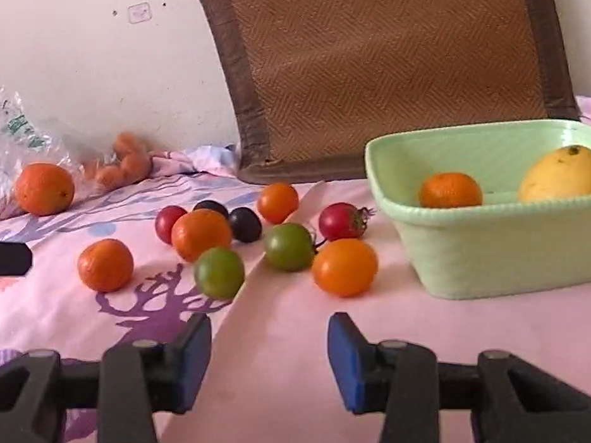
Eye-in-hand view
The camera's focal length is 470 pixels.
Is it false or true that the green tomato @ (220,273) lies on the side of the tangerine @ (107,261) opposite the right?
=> False.
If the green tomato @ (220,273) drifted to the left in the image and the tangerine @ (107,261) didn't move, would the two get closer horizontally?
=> Yes.
